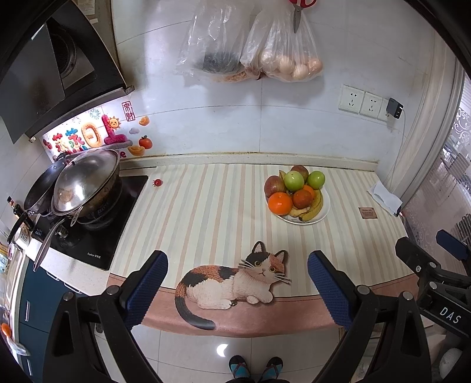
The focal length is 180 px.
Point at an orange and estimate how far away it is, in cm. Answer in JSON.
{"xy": [280, 204], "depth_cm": 45.2}
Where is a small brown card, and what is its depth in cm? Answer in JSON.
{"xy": [367, 213], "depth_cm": 50.0}
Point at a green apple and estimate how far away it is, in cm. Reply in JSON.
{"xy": [316, 180], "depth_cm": 49.4}
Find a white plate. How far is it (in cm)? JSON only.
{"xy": [293, 220], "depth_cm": 48.6}
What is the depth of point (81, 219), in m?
0.45
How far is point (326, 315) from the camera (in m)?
0.32
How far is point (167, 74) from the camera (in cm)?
42.4
